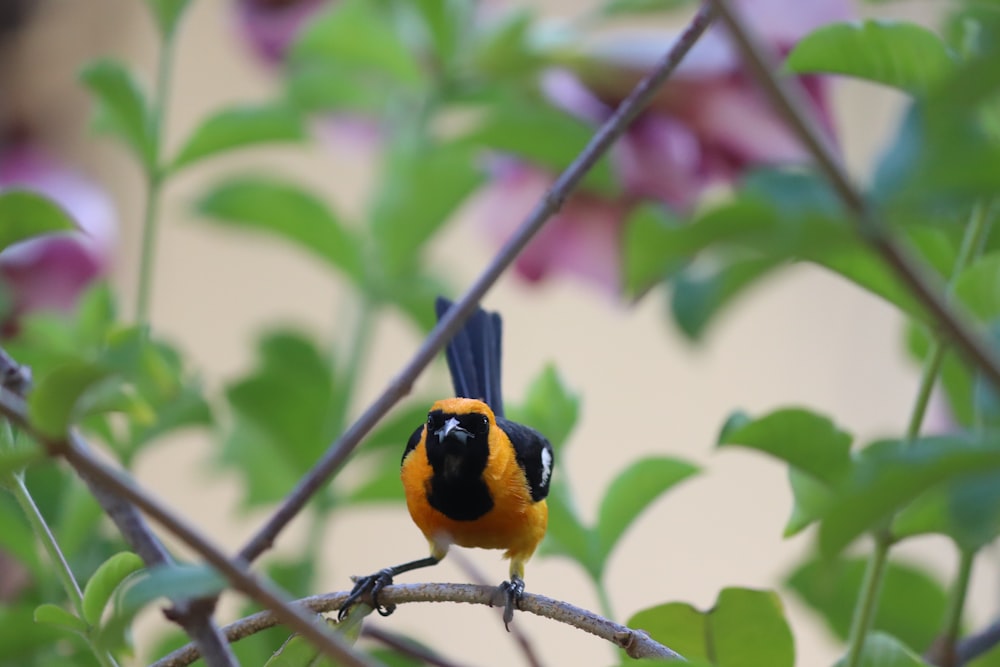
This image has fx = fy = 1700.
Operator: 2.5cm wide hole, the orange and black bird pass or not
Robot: No.
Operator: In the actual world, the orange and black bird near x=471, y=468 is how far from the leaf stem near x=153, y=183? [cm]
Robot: About 19.5cm.
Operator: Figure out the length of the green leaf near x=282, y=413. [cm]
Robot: About 8.1cm.
